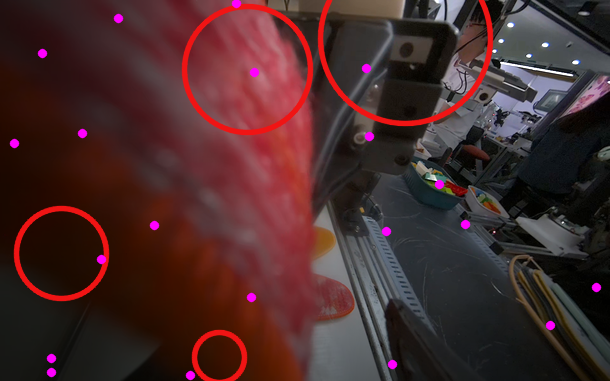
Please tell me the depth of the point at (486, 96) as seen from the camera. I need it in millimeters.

The camera is 723 mm from the point at (486, 96).

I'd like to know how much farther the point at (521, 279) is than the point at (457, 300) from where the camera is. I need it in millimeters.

by 110 mm

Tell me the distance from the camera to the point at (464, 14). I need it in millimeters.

Somewhere near 335 mm.

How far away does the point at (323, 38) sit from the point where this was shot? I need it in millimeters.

Looks like 84 mm.

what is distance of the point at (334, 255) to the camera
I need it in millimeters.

I'd say 426 mm.

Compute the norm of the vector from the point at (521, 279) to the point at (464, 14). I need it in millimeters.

That's roughly 596 mm.

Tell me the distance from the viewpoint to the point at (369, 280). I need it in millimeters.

Around 403 mm.

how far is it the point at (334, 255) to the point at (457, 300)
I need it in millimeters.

~263 mm

